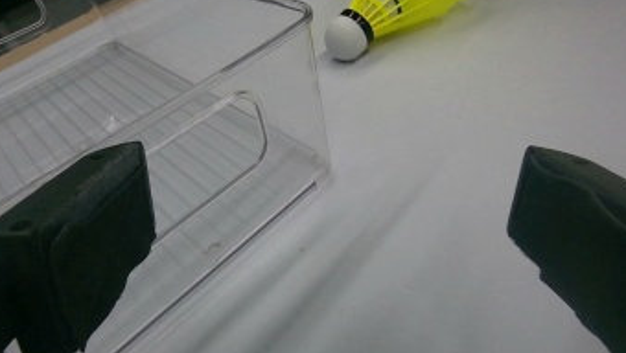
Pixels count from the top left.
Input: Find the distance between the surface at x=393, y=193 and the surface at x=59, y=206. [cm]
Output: About 14cm, straight-line.
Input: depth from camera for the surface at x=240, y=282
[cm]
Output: 16cm, roughly.
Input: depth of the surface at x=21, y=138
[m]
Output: About 0.25m from the camera.
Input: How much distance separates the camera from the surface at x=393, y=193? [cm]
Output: About 18cm from the camera.
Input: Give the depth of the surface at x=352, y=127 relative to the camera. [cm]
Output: Around 21cm.
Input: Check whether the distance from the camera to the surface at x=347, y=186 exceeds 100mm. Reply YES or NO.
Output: YES.
